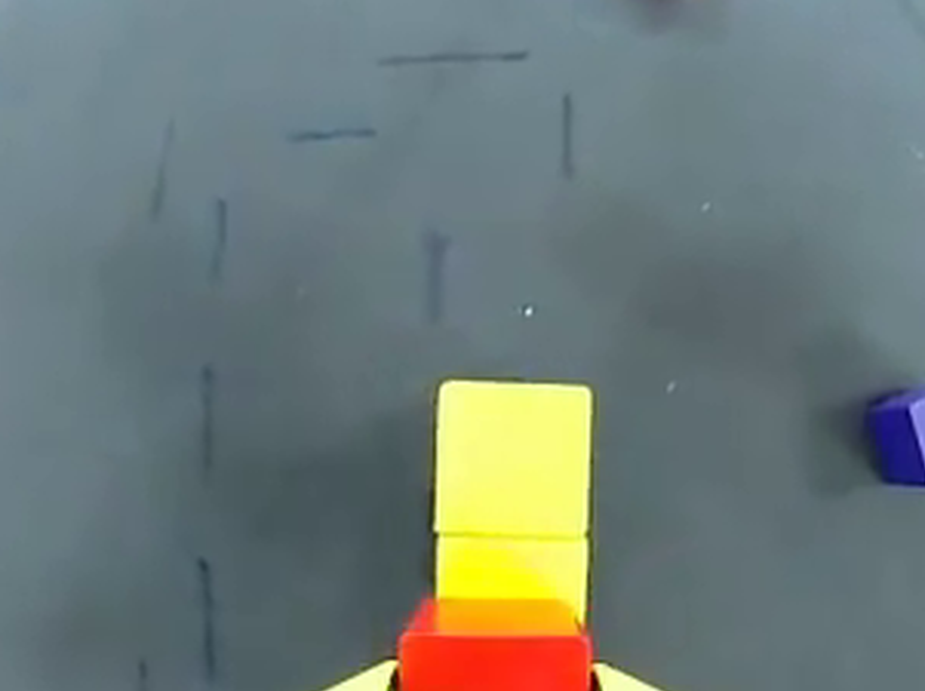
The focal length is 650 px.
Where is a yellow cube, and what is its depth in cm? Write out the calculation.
Position in the image: (514, 443)
Edges: (439, 458), (589, 462)
Size in the image = √((589 - 439)² + (462 - 458)²) = 150 px
Actual size ≈ 3.0 cm
Depth = focal length × actual size / size in the image = 650 × 3.0 / 150 = 13.0 cm
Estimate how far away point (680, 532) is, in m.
0.212
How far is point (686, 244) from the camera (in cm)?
21.5
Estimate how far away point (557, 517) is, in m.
0.127
